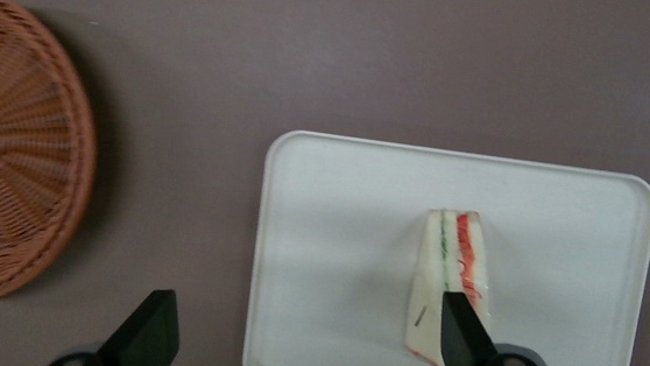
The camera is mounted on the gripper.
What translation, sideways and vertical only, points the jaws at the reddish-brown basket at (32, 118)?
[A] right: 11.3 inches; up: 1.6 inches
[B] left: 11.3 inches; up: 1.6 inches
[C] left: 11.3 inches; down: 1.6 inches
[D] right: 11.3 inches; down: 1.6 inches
B
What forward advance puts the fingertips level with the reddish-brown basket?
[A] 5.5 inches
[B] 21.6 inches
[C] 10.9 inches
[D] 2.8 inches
C
